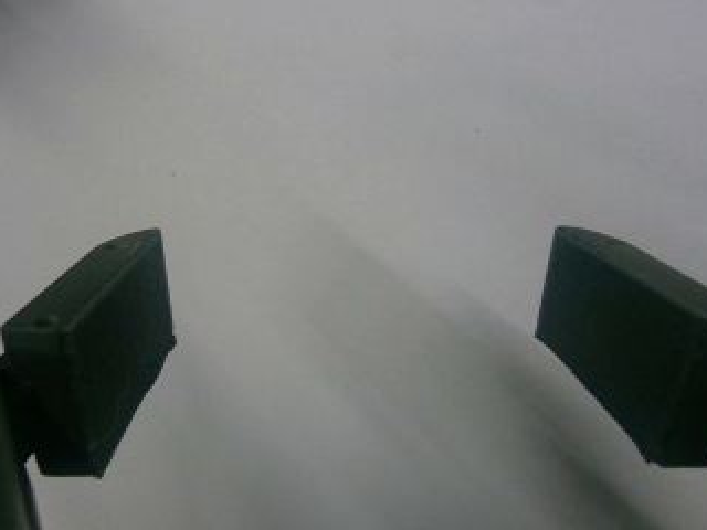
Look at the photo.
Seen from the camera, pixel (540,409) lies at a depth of 5 in.
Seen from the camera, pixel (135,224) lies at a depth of 7 in.
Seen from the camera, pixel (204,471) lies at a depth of 5 in.
